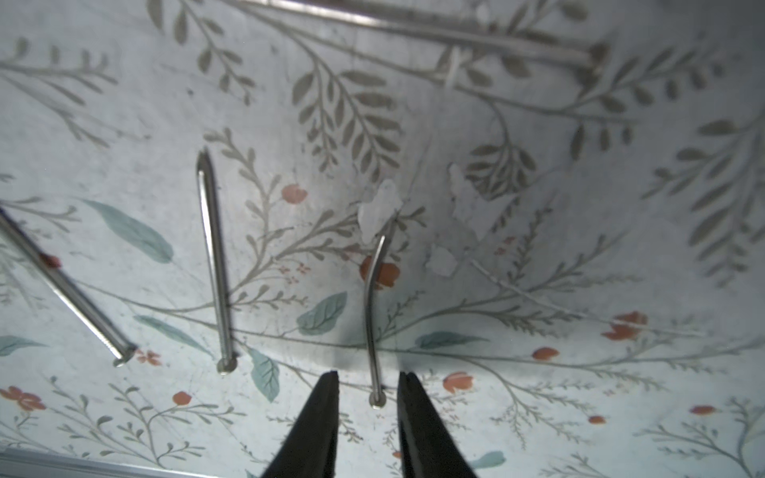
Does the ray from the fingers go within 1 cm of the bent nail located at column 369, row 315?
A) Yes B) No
B
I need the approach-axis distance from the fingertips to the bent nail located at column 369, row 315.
0.7 cm
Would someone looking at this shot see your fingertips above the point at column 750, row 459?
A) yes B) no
A
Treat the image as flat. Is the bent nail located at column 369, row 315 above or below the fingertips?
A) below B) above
B
